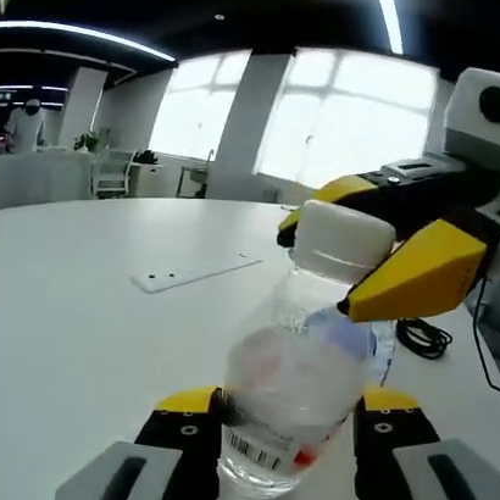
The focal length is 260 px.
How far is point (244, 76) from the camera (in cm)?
260.3
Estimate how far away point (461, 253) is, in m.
0.062
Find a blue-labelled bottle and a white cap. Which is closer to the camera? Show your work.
Blue-labelled bottle: pixel (381, 333), depth: about 36.4 cm
White cap: pixel (344, 238), depth: about 7.2 cm
Depths: 7.2 < 36.4
Answer: white cap
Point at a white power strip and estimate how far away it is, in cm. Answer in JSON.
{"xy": [195, 273], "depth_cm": 40.2}
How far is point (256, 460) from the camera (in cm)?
9.4
